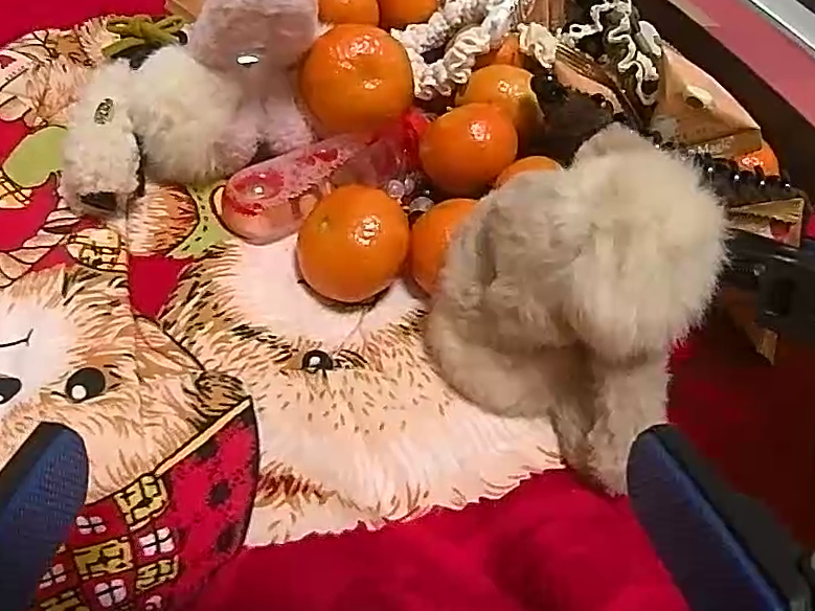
Operator: Pushing it away from the image centre, which direction does the fluffy pink toy go: right or left? Format: JSON
Robot: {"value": "left"}
Operator: From the middle of the image, which direction, left or right, should a sideways sweep go so that it reaches the border having never met the fluffy pink toy? Format: JSON
Robot: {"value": "right"}
Operator: For a loop over y counting down from height-1 in top-left-origin pixel coordinates, which is reached first, the fluffy pink toy or the tangerine at x=352, y=241? Format: JSON
Robot: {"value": "the tangerine"}
